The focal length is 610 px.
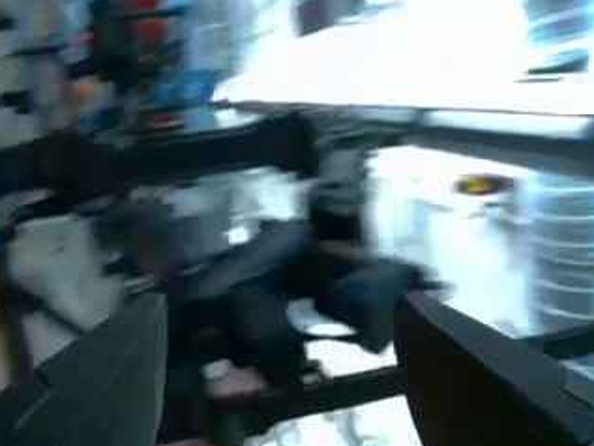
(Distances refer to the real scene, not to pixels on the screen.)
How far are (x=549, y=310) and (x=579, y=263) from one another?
0.753 ft

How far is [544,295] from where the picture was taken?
2.63m

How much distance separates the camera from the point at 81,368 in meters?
0.07

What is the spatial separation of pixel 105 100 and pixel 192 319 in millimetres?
1833

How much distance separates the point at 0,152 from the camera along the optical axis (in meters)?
0.69

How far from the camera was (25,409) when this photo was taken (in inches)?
2.44

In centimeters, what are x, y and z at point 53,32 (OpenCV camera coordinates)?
(-71.5, -55.9, 170.7)

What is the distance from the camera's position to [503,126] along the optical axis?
7.712 ft

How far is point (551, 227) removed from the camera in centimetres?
258.2

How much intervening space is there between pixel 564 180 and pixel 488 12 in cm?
93.3

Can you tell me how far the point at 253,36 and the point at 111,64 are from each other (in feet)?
7.94

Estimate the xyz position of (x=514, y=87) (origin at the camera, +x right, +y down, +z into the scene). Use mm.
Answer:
(969, -614, 2840)

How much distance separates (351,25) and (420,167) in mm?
1026

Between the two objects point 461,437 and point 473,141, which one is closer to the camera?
point 461,437

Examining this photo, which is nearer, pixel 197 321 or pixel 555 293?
pixel 197 321

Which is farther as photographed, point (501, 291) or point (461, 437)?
point (501, 291)

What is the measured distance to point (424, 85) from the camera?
11.171ft

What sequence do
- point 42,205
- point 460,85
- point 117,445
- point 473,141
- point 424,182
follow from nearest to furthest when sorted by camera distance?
point 117,445, point 42,205, point 473,141, point 460,85, point 424,182

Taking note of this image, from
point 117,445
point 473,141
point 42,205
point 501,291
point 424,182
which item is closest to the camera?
point 117,445

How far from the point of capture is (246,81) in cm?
437.5

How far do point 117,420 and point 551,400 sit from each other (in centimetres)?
5.0

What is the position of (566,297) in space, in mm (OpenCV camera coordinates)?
(1100, 304, 2622)

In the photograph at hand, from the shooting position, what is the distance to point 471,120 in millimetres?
2520
